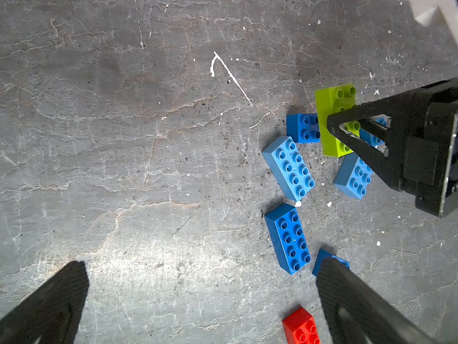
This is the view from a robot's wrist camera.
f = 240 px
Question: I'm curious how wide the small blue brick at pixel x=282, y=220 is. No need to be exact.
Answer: 4 centimeters

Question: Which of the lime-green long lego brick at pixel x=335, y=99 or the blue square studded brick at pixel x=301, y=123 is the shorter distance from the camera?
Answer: The lime-green long lego brick

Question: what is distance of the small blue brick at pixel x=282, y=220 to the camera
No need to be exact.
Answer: 26 centimeters

